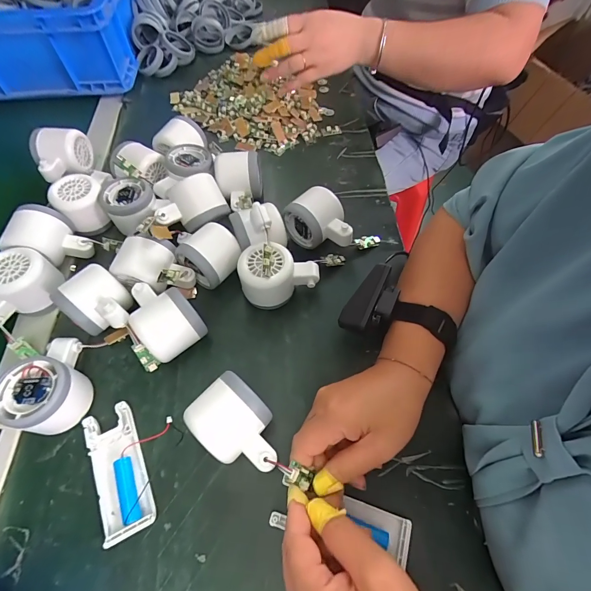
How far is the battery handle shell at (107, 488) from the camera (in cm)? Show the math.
Endpoints: (115, 404), (138, 532)
Physical size ~ 11.2 cm
Size in the image = sqrt((138 - 115)**2 + (532 - 404)**2) = 130 px
Focal length ~ 330 px
Distance = focal length * physical size / size in the image = 330 * 11.2 / 130 = 28.4 cm
